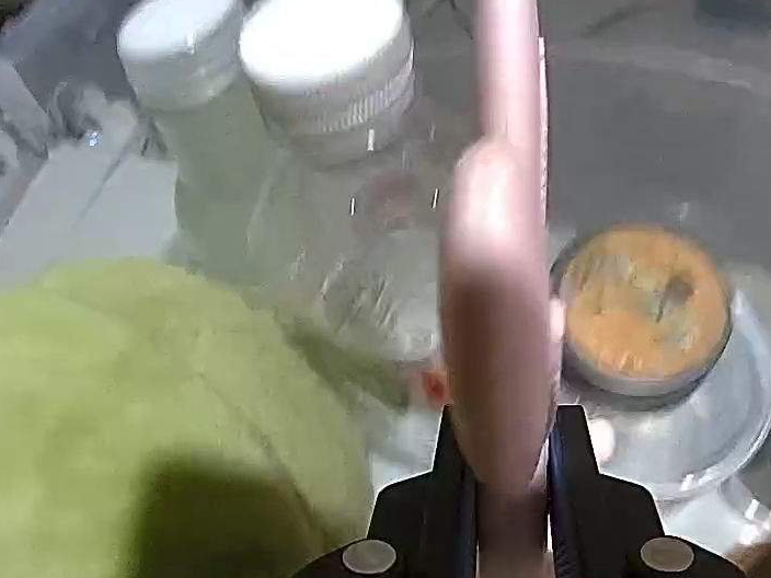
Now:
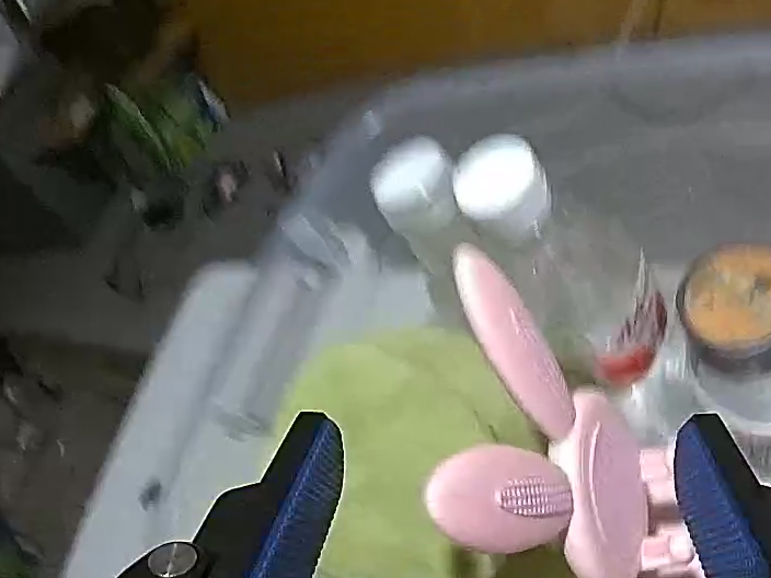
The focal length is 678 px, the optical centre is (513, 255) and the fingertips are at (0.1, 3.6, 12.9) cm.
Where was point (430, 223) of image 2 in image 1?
[191, 91]
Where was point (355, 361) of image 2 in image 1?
[41, 314]
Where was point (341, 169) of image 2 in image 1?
out of view
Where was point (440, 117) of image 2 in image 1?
out of view
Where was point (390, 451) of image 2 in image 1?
[83, 471]
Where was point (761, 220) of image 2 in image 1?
[642, 183]
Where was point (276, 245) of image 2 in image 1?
out of view
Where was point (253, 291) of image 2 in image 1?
out of view
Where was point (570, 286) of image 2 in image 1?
[394, 234]
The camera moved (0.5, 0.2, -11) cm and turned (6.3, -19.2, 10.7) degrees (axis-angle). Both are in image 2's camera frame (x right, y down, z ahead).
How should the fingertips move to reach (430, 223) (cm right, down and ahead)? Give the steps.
Same point in image 1: (191, 91)
Lens distortion: too large to triangulate
Depth by eye ~ 30.7 cm
Right of the camera = (x - centre x) * depth / focal length = (430 - 513) * 30.7 / 678 = -3.8 cm
Down from the camera = (y - centre y) * depth / focal length = (223 - 255) * 30.7 / 678 = -1.4 cm
Offset = (right, down, depth) - fingertips = (-3.8, -1.4, 30.7) - (0.1, 3.6, 12.9) = (-3.9, -5.0, 17.8) cm
Would the fingertips close on that exact spot? no
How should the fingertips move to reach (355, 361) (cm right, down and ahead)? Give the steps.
Same point in image 1: (41, 314)
Lens distortion: too large to triangulate
Depth by eye ~ 23.7 cm
Right of the camera ~ -5.7 cm
Down from the camera ~ 3.8 cm
Offset = (right, down, depth) - fingertips = (-5.7, 3.8, 23.7) - (0.1, 3.6, 12.9) = (-5.8, 0.2, 10.8) cm
Would the fingertips close on that exact spot? no
